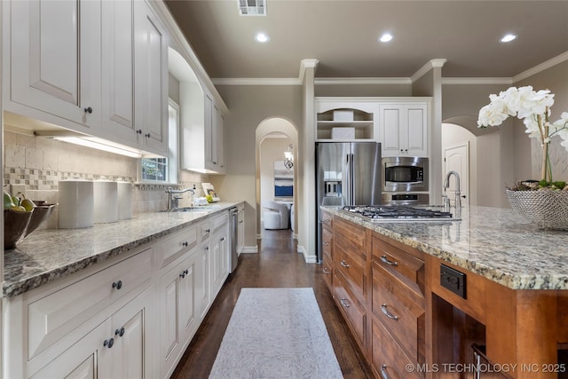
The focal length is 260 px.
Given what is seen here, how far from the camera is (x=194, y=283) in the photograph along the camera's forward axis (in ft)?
6.07

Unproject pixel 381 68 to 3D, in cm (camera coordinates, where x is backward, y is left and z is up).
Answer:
(-422, -158, 196)

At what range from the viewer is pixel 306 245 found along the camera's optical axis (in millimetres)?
4164

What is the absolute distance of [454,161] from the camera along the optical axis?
6254 millimetres

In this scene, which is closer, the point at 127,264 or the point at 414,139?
the point at 127,264

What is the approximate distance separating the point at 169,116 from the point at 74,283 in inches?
107

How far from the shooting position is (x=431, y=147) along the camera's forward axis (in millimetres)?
4164

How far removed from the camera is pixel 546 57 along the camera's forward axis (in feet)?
13.0

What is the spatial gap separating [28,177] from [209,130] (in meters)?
2.42

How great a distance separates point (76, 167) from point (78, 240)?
712mm

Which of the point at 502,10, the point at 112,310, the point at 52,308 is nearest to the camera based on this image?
the point at 52,308

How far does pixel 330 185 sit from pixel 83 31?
3.30 meters

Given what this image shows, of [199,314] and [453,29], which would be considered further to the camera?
[453,29]

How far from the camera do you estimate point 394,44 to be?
11.5 ft

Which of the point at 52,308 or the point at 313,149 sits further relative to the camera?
the point at 313,149

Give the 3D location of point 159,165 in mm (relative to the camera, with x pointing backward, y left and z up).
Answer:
(-2842, 1366, 263)

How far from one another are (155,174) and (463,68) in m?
4.92

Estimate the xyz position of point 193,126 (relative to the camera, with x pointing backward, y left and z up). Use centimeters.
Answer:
(-329, 114, 80)

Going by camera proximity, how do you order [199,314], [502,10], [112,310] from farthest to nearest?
[502,10] > [199,314] > [112,310]

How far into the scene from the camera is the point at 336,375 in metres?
1.54

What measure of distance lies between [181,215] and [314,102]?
2.89 m

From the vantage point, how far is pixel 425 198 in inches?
167

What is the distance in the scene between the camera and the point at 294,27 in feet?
10.2
